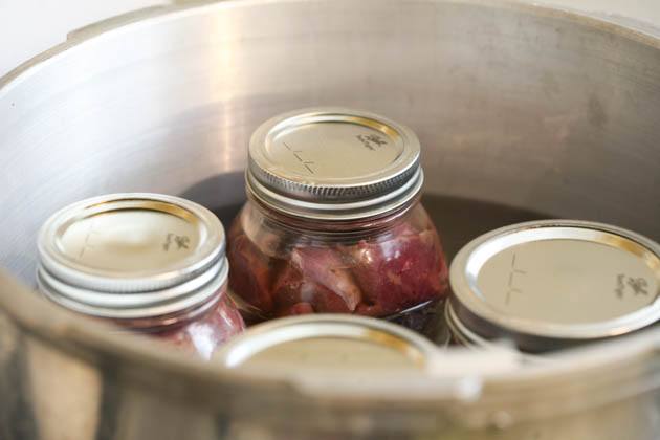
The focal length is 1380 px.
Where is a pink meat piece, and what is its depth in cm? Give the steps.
Pixel: (399, 270)
Opposite edges: (361, 289), (441, 250)
Size in pixels = sqrt((441 - 361)**2 + (289 - 250)**2) = 89 px
True size ~ 3.5 cm
Depth = focal length * true size / size in pixels = 1380 * 3.5 / 89 = 54.3 cm
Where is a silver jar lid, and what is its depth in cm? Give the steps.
Pixel: (329, 346)
Opposite edges: (226, 346), (434, 346)
Size in pixels = 434 - 226 = 208 px
True size ~ 7.0 cm
Depth = focal length * true size / size in pixels = 1380 * 7.0 / 208 = 46.4 cm
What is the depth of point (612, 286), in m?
0.505
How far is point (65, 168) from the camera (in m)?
0.573
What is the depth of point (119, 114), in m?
0.596
